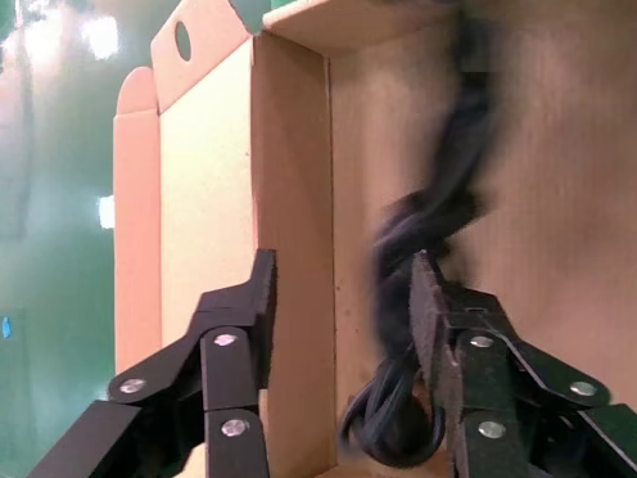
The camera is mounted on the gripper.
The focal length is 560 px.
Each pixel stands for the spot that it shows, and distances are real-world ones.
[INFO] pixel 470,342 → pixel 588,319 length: 5.1 inches.
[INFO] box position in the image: 602,206
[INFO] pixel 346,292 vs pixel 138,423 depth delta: 7.9 inches.
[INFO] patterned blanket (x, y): Can't see any patterned blanket.
